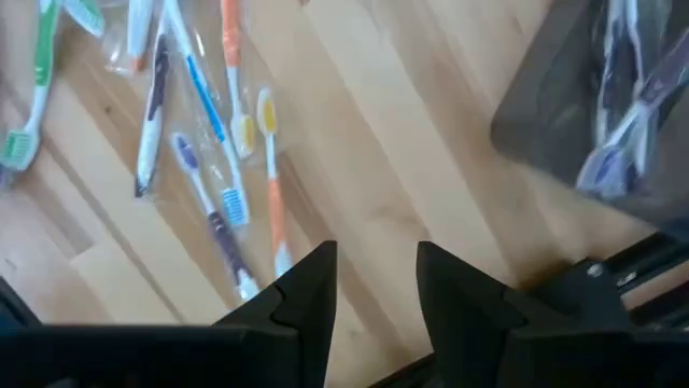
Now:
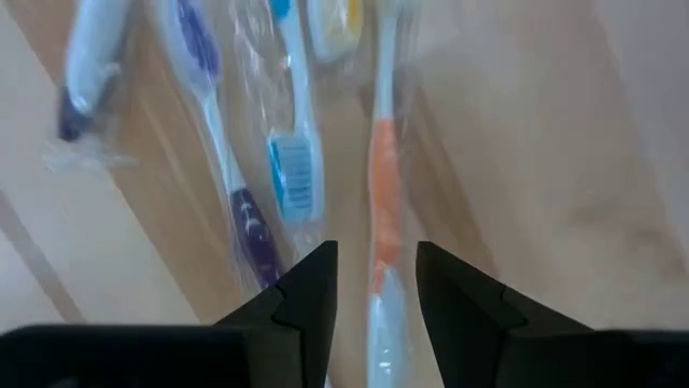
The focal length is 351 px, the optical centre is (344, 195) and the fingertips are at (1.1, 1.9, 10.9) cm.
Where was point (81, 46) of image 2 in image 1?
[142, 161]
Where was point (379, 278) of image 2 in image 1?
[277, 247]
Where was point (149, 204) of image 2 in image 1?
[173, 221]
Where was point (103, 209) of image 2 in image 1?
[155, 225]
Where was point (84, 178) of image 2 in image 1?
[146, 212]
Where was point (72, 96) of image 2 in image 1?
[139, 179]
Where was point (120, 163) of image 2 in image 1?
[160, 204]
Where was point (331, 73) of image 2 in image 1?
[246, 162]
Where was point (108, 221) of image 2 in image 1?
[157, 230]
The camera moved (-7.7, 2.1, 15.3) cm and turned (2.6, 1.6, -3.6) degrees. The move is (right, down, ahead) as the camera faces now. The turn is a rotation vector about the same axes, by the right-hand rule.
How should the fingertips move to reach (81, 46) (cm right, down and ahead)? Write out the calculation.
Match in image 1: (142, 161)
Lens distortion: small
Corrected for the turn = (142, 161) rotated by (-2.6, -1.6, 3.6) degrees = (132, 164)
Parallax in y = 164 - 46 = 118 px
Pixels from centre = 164 - 195 = -31 px
Depth = (focal length · move down - pixels from centre · move ahead) / parallax = (351 · 2.1 - (-31) · 15.3) / 118 = (737.1 - (-474.3)) / 118 = 1211.4 / 118 = 10.3 cm
Right of the camera = (x - centre x) · depth / focal length = (81 - 344) · 10.3 / 351 = -7.7 cm
Down from the camera = (y - centre y) · depth / focal length = (46 - 195) · 10.3 / 351 = -4.4 cm
From the fingertips = (right, down, depth) - fingertips = (-7.7, -4.4, 10.3) - (1.1, 1.9, 10.9) = (-8.8, -6.3, -0.6) cm
If I closed now, would that point be between the fingertips? no
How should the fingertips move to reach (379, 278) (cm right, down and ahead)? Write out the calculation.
Match in image 1: (277, 247)
Lens distortion: small
Corrected for the turn = (277, 247) rotated by (-2.6, -1.6, 3.6) degrees = (263, 259)
Parallax in x = 263 - 379 = -116 px
Pixels from centre = 263 - 344 = -81 px
Depth = (focal length · move right - pixels from centre · move ahead) / parallax = (351 · (-7.7) - (-81) · 15.3) / (-116) = (-2702.7 - (-1239.3)) / (-116) = -1463.4 / (-116) = 12.6 cm
Right of the camera = (x - centre x) · depth / focal length = (379 - 344) · 12.6 / 351 = 1.3 cm
Down from the camera = (y - centre y) · depth / focal length = (278 - 195) · 12.6 / 351 = 3.0 cm
From the fingertips = (right, down, depth) - fingertips = (1.3, 3.0, 12.6) - (1.1, 1.9, 10.9) = (0.2, 1.1, 1.7) cm
If I closed now, would that point be between the fingertips? maybe
